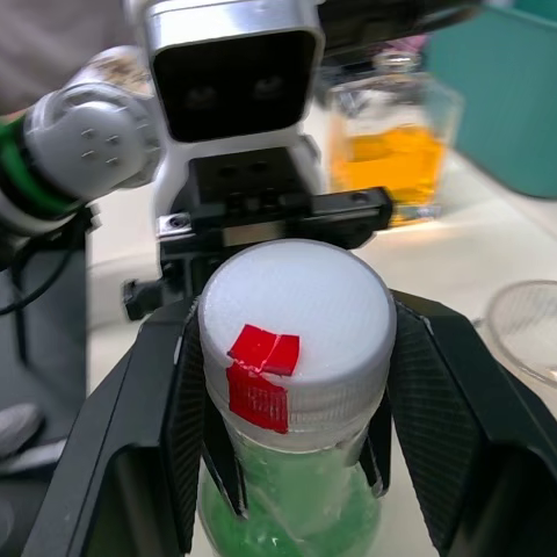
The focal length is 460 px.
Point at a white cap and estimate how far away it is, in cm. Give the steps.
Pixel: (306, 289)
Edge pixels: (297, 240), (297, 450)
Size in the image = 450 - 240 = 210 px
Actual size: about 4.0 cm
Distance from the camera = focal length * actual size / size in the image = 460 * 4.0 / 210 = 8.8 cm
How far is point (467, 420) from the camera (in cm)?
6.1
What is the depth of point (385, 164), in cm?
37.2
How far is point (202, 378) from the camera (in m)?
0.080
